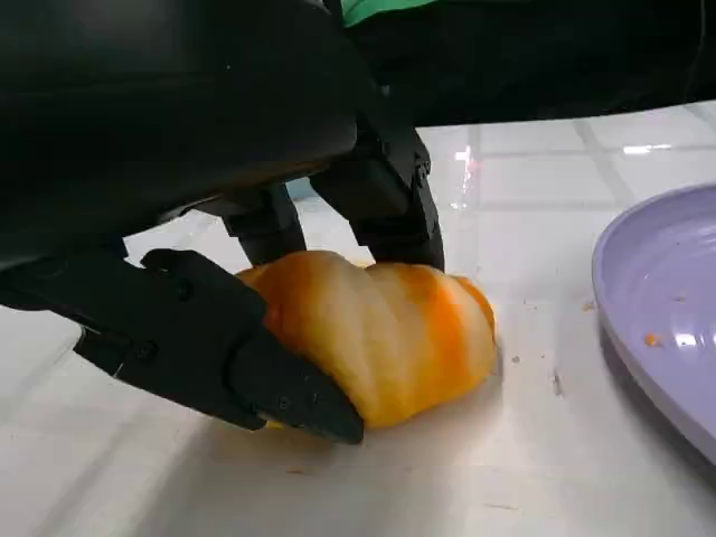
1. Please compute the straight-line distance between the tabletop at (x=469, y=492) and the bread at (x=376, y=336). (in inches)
About 2.1 in.
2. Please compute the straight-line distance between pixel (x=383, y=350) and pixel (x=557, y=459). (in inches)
About 2.5 in.
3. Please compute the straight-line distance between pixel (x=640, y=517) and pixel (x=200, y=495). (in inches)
About 5.0 in.
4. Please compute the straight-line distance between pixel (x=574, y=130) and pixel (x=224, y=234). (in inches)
About 11.8 in.
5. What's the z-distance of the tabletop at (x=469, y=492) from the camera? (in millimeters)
About 127 mm.
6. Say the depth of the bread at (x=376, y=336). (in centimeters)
About 12.9 cm.
